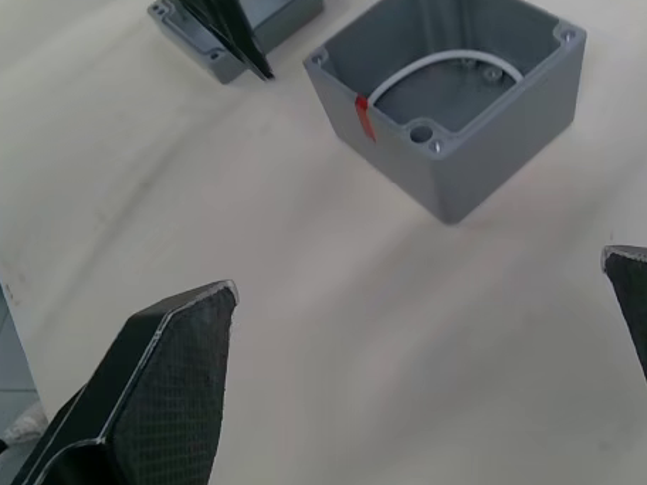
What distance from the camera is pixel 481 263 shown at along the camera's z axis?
0.196m

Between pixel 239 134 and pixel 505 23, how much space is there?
0.126 meters

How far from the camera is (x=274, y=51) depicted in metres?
0.288

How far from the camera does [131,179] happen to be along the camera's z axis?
0.862ft

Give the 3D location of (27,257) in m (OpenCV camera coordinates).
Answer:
(-0.130, 0.007, 0.253)

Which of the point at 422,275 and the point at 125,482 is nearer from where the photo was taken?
the point at 125,482

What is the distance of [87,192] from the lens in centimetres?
26.5

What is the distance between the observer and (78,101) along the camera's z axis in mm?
302

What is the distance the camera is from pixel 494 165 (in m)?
0.194

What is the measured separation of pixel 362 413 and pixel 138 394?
0.120m

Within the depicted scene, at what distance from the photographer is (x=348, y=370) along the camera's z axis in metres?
0.186

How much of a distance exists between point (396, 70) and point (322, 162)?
51 millimetres

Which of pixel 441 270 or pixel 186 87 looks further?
pixel 186 87

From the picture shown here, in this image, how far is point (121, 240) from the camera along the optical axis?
0.805 ft

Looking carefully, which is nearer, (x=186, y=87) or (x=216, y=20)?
(x=216, y=20)

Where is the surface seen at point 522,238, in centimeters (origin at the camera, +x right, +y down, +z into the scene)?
(7.3, -0.1, 19.8)

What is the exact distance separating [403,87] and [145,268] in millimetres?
133

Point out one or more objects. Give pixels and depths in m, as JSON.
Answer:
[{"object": "box", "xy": [451, 102], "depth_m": 0.228}]
